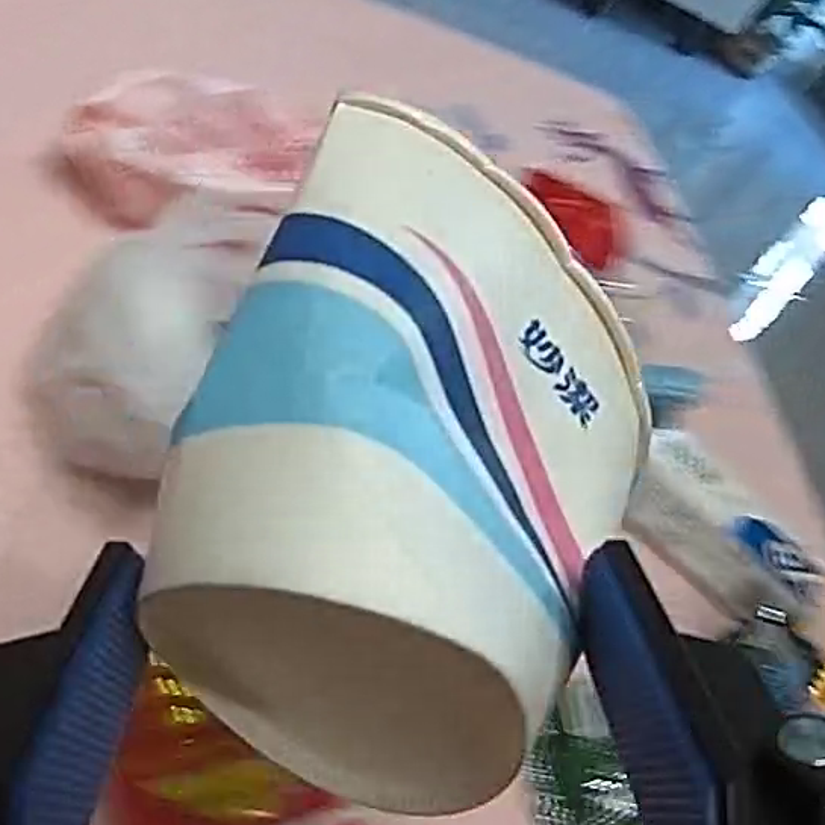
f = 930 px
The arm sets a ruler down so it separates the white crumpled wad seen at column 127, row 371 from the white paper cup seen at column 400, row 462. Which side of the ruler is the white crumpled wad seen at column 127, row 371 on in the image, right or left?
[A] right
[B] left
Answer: B
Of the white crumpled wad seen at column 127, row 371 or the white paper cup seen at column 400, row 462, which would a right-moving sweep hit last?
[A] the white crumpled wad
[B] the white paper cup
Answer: B
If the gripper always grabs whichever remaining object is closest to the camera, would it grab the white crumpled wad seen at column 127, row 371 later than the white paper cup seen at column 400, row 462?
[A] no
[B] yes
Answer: B
